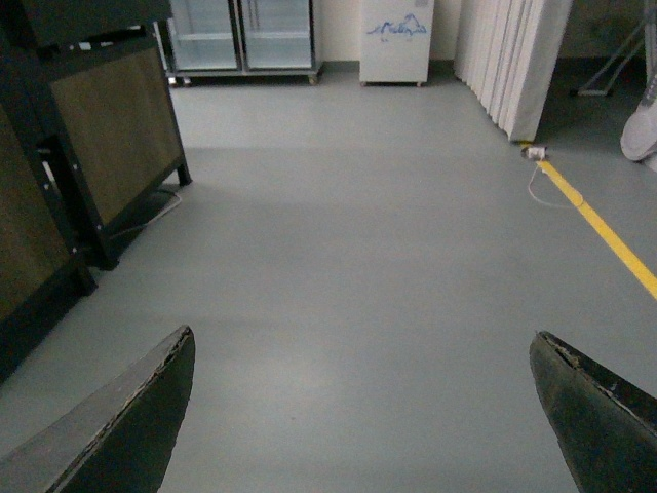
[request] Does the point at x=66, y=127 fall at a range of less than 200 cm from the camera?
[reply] yes
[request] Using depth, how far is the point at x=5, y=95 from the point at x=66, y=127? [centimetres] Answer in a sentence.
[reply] Going straight from the point at x=5, y=95 to the point at x=66, y=127 covers 17.4 cm.
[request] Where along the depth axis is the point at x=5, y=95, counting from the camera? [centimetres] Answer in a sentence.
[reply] From the viewpoint of this photo, the point at x=5, y=95 is 93.2 cm away.
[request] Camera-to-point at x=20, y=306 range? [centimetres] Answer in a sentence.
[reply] The photo places the point at x=20, y=306 at a depth of 96.8 cm.
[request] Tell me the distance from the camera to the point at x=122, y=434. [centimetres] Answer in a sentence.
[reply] The photo places the point at x=122, y=434 at a depth of 7.0 cm.
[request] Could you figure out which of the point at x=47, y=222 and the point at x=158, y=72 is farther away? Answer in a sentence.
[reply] Given the point at x=47, y=222 and the point at x=158, y=72, the farther one from the lens is the point at x=158, y=72.
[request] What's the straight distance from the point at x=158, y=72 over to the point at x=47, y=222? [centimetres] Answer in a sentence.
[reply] The distance from the point at x=158, y=72 to the point at x=47, y=222 is 79.1 cm.
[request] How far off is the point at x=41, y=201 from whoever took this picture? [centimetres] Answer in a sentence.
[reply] The point at x=41, y=201 appears at a camera distance of 103.3 cm.
